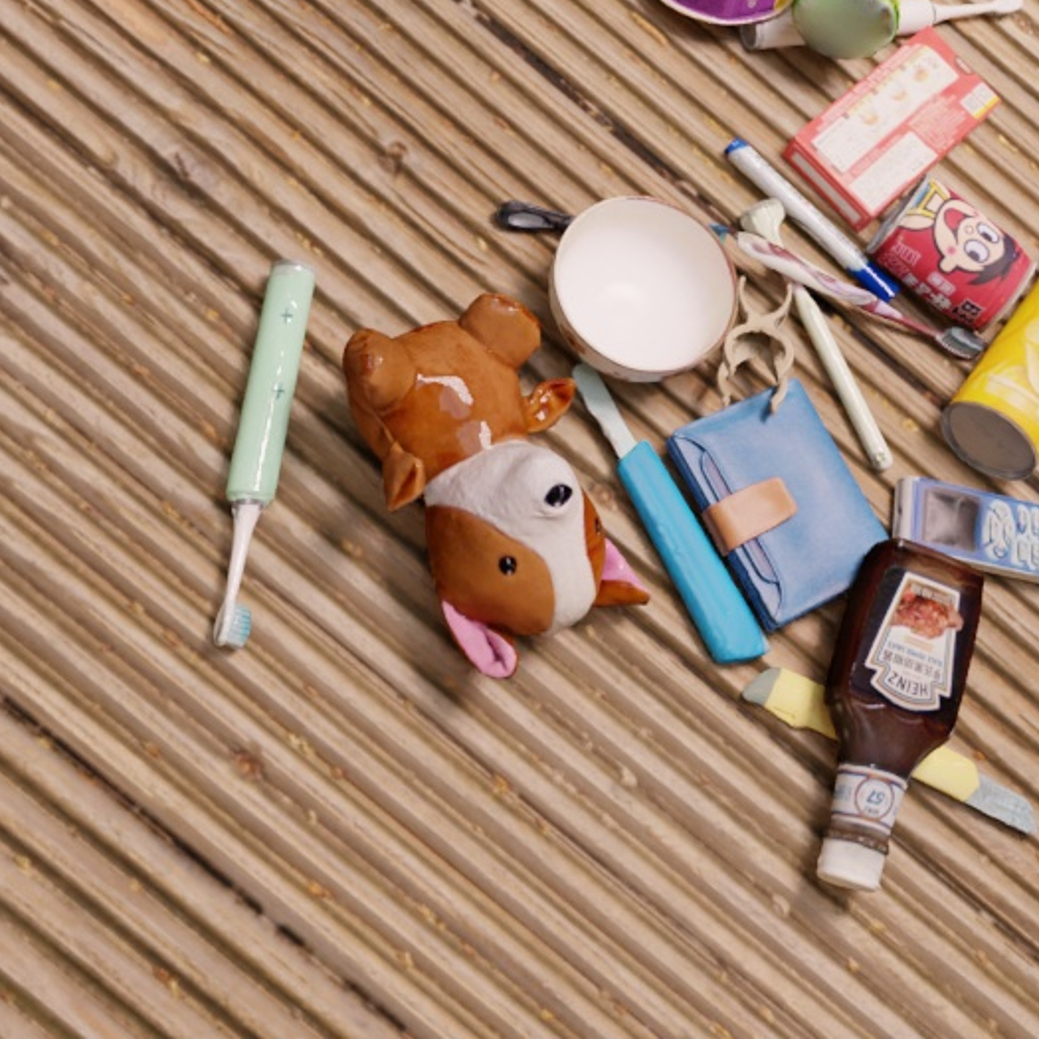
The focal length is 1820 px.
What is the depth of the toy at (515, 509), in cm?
99.0
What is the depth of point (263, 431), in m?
0.979
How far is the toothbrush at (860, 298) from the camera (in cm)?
115.8
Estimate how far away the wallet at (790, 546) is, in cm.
108.8
